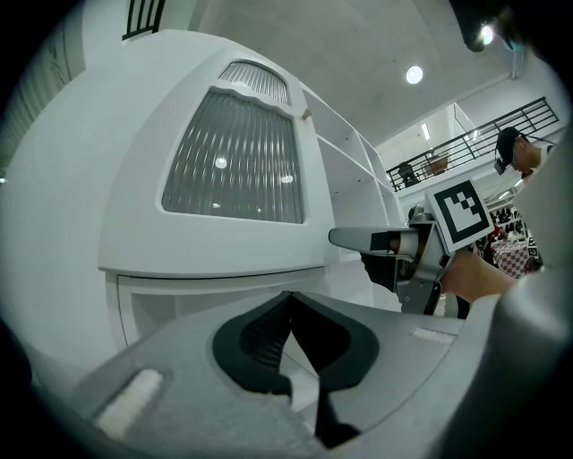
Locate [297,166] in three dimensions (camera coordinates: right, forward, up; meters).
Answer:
(0.017, 0.218, 0.104)

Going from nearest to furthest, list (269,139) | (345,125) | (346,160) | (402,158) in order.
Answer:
(269,139)
(346,160)
(345,125)
(402,158)

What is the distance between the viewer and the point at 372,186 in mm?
507

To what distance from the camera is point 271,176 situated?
19.2 centimetres

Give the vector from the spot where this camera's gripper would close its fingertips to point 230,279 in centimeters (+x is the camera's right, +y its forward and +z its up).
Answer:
(-7.2, 2.8, -0.4)

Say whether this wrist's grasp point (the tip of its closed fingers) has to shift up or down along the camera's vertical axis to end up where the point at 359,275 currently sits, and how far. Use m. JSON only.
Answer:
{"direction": "down", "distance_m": 0.213}

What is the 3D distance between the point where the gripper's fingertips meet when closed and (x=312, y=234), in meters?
0.09

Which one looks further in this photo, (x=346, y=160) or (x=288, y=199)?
(x=346, y=160)

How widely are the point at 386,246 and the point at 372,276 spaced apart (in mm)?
93

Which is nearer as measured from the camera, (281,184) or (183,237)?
(183,237)

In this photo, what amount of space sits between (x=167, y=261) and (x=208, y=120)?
0.20 m

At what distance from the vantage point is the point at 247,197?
165mm

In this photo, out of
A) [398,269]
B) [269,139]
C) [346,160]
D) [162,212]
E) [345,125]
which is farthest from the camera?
[345,125]

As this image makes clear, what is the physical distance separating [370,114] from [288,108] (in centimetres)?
503.9

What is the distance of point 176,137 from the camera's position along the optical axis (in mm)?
130

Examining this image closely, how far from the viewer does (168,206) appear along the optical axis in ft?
0.40

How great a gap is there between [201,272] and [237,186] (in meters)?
0.11

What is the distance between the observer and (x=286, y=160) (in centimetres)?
21.1

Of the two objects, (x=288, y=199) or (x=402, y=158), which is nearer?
(x=288, y=199)

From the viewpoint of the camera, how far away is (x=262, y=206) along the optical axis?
0.17 m

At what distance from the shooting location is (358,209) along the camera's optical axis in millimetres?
562

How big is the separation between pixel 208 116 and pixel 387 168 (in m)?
5.62

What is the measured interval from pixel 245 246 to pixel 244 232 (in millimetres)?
15

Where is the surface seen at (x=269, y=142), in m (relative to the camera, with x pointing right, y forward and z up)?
(-0.030, 0.205, 0.142)

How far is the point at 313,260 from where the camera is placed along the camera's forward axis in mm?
174

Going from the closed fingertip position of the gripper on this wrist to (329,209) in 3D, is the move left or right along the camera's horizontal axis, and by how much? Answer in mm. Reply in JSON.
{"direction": "right", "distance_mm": 62}

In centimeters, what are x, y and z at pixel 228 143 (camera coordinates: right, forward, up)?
(-8.3, 16.4, 11.7)
